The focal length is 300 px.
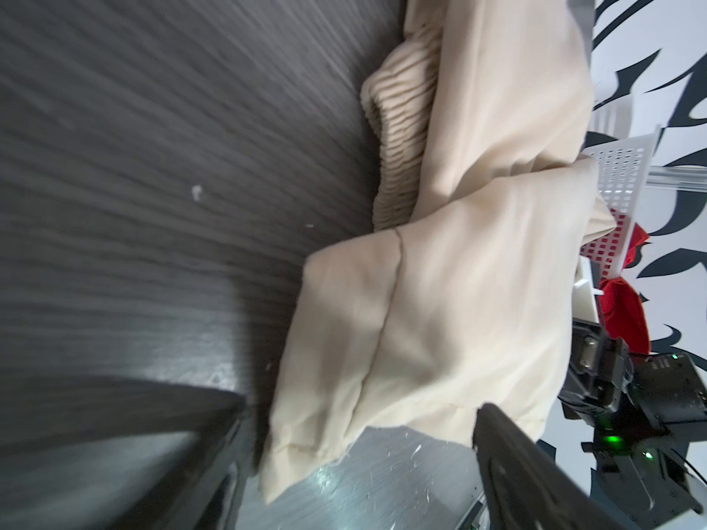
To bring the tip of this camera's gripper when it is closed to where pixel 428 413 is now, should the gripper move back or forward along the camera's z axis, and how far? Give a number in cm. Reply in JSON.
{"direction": "forward", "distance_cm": 2.6}

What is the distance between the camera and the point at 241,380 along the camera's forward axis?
0.094 m

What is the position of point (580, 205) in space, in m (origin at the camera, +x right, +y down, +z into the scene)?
(0.106, -0.026, 0.135)

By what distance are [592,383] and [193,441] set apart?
0.304 m

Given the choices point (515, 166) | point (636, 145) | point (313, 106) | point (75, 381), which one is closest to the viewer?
point (75, 381)

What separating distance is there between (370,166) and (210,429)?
9.8 cm

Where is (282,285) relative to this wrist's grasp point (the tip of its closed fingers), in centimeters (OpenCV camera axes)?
(-2.4, -4.2, 0.1)

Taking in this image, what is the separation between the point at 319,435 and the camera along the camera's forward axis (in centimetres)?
9.8

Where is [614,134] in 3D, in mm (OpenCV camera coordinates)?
(561, -262, 618)

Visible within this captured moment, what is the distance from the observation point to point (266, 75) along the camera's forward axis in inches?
2.97

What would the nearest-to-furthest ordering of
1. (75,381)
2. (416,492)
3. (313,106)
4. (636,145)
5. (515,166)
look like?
1. (75,381)
2. (313,106)
3. (515,166)
4. (416,492)
5. (636,145)

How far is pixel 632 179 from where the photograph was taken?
0.489 meters

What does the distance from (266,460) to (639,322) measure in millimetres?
552

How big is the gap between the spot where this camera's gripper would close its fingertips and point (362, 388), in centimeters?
1.1

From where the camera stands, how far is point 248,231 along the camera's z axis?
83 millimetres

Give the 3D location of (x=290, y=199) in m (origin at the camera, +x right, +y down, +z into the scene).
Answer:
(-0.019, -0.019, 0.091)

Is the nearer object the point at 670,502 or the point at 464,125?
the point at 464,125

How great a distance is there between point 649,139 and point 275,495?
0.704m

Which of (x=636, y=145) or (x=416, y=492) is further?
(x=636, y=145)

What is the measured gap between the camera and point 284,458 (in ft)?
0.332

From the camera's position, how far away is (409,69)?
95mm

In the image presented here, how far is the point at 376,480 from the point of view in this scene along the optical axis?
0.638 ft

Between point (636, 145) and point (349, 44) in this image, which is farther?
point (636, 145)

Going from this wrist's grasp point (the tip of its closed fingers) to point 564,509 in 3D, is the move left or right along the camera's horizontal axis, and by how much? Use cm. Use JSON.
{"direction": "right", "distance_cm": 4.0}

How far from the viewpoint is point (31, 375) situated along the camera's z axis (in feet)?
0.188

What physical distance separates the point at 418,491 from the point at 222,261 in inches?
11.28
